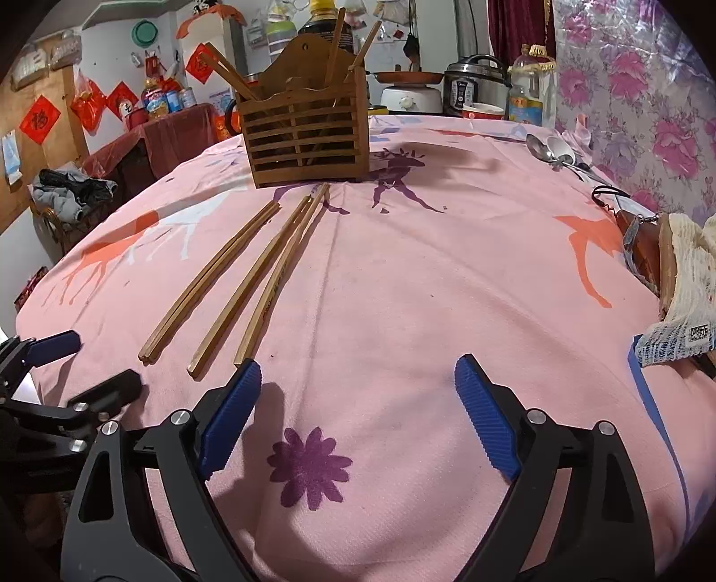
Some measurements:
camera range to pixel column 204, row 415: 7 centimetres.
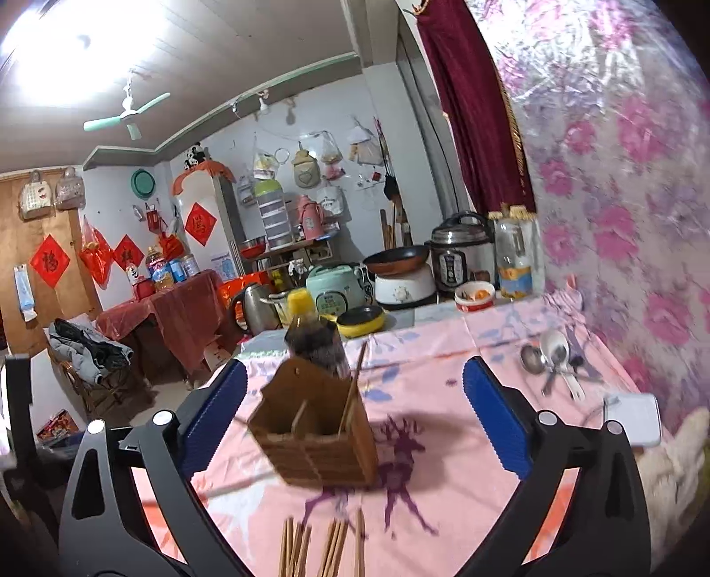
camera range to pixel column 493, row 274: 89 centimetres.
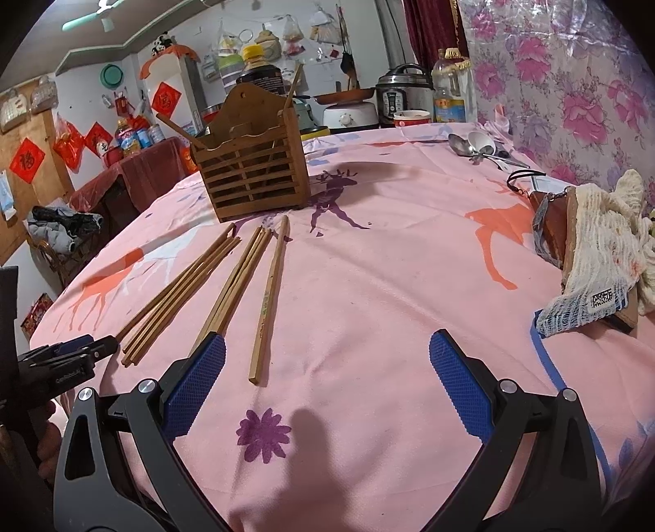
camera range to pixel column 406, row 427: 10 centimetres.
